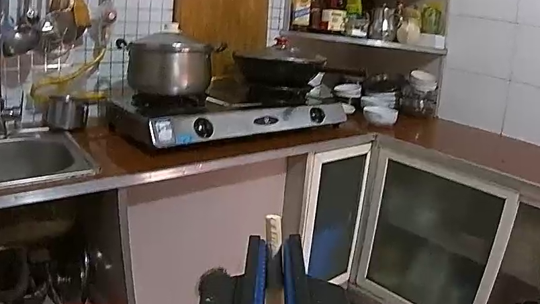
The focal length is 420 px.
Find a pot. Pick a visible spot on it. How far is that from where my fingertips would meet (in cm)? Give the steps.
Where the fingertips would meet: at (272, 255), depth ≈ 13.1 cm
Pot: at (166, 62), depth ≈ 107.4 cm
Ahead = object depth - fingertip depth = 107.4 - 13.1 = 94.3 cm
Right of the fingertips ≈ -28.4 cm
Down from the fingertips ≈ -25.9 cm
Total distance = sqrt(ahead^2 + right^2 + down^2) = sqrt(94.3^2 + (-28.4)^2 + (-25.9)^2) = 101.8 cm
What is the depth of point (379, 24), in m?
1.677
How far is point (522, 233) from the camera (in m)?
1.076
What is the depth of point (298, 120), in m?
1.268
